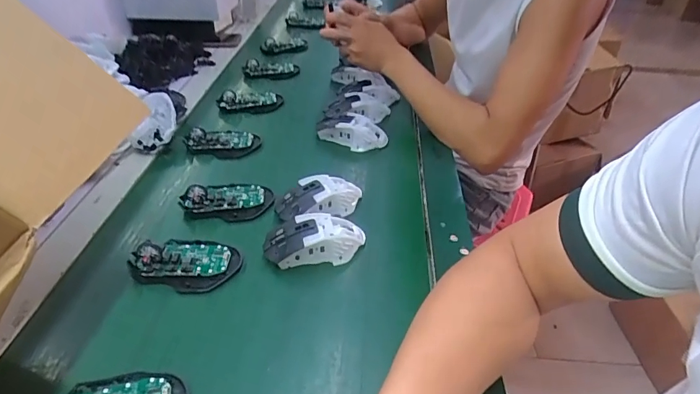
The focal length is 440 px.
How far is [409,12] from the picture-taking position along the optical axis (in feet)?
2.88

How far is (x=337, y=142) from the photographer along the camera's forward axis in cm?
69.3

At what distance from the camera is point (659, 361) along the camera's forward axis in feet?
3.81

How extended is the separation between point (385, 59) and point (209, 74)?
414 mm

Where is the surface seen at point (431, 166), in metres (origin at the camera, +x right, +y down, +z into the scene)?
(0.121, -0.045, 0.649)

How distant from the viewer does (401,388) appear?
0.31 m

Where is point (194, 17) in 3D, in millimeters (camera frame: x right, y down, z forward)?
(-379, -437, 1065)

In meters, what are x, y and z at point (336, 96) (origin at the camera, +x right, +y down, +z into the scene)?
(-0.023, -0.177, 0.771)

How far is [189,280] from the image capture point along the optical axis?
0.47 metres

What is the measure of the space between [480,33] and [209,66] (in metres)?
0.56

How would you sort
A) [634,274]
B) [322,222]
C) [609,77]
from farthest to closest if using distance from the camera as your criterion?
[609,77] → [322,222] → [634,274]

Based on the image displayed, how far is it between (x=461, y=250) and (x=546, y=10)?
366 millimetres

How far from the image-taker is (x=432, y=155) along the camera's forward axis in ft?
2.21

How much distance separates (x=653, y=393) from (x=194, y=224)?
49.32 inches

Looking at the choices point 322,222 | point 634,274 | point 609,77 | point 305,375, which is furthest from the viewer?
point 609,77

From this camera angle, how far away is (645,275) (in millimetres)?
289

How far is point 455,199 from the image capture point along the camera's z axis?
0.59 metres

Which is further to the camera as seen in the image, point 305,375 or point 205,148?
point 205,148

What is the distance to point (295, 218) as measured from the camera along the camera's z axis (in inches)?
20.15

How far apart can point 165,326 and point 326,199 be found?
0.754 feet

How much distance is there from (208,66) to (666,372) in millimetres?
1365

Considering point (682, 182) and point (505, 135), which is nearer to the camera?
point (682, 182)
